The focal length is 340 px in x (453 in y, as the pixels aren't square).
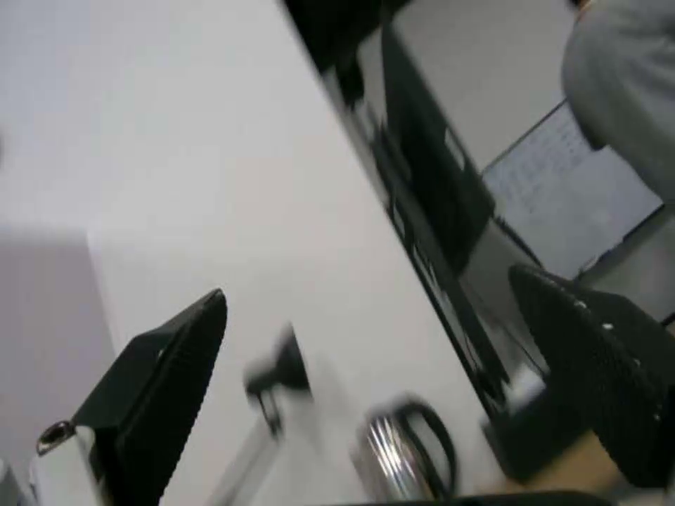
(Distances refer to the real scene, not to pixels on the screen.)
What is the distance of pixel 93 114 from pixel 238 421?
89.3cm

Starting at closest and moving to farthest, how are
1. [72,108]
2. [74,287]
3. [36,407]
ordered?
1. [36,407]
2. [74,287]
3. [72,108]

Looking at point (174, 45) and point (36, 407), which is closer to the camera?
point (36, 407)

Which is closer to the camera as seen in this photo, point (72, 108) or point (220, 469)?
point (220, 469)

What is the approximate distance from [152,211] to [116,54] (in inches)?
17.05

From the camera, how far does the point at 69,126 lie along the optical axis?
3.673ft

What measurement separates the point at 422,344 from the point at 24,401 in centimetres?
92.5

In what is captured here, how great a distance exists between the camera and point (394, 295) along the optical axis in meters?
0.871

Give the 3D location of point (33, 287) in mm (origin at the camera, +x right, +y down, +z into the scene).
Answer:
(-758, 63, 847)

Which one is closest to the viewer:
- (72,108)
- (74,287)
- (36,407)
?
(36,407)

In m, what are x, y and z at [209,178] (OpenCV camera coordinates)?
(-0.375, -0.169, 1.014)

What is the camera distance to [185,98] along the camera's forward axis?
105.3 centimetres

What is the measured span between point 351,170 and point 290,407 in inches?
19.26

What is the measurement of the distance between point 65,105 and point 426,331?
1.275 m

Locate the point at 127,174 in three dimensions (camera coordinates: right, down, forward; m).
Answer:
(-0.658, -0.188, 1.072)

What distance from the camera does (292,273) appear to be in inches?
35.99

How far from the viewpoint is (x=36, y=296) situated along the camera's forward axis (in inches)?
33.41

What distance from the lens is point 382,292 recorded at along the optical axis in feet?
2.872

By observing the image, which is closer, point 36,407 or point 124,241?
point 36,407

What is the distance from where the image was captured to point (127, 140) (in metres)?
1.082

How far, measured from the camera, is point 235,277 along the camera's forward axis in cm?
93.9

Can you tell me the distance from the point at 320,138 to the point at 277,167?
0.139 metres

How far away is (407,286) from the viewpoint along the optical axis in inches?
34.21
